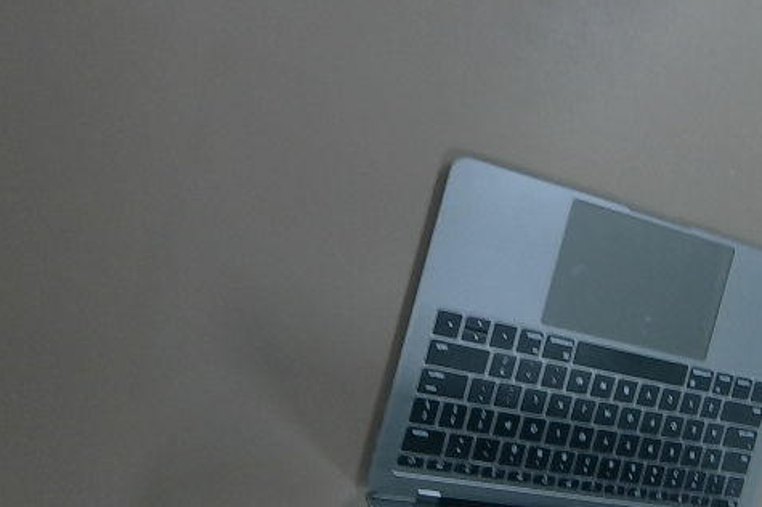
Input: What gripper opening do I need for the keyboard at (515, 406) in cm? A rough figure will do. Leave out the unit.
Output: 10
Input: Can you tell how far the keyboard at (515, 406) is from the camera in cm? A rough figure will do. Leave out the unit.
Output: 48
